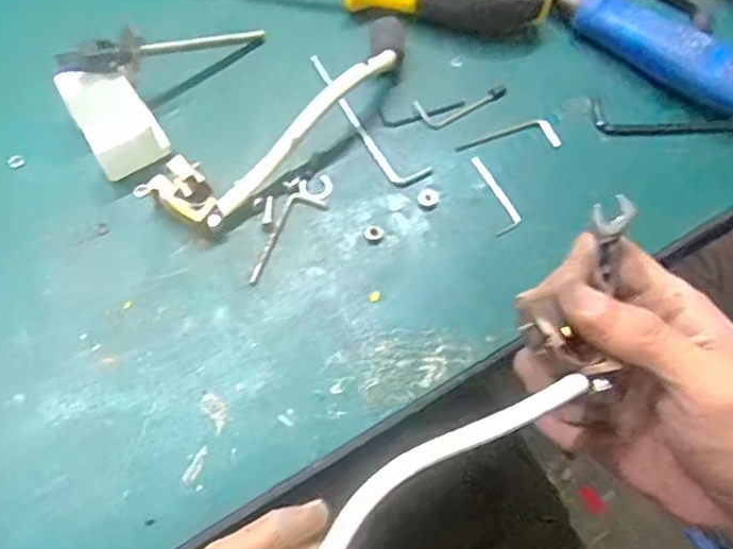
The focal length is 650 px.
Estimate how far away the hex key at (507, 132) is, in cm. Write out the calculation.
Edge pixels: (455, 147), (562, 143)
Real size ≈ 5.8 cm
Size in the image = √((562 − 455)² + (147 − 143)²) = 107 px
Distance = focal length × real size ÷ size in the image = 650 × 5.8 ÷ 107 = 35.2 cm
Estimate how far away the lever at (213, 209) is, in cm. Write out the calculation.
Edge pixels: (183, 221), (388, 48)
Real size ≈ 14.1 cm
Size in the image = √((388 − 183)² + (221 − 48)²) = 268 px
Distance = focal length × real size ÷ size in the image = 650 × 14.1 ÷ 268 = 34.2 cm
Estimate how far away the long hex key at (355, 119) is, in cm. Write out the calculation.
Edge pixels: (310, 57), (430, 175)
Real size ≈ 9.3 cm
Size in the image = √((430 − 310)² + (175 − 57)²) = 168 px
Distance = focal length × real size ÷ size in the image = 650 × 9.3 ÷ 168 = 36.0 cm
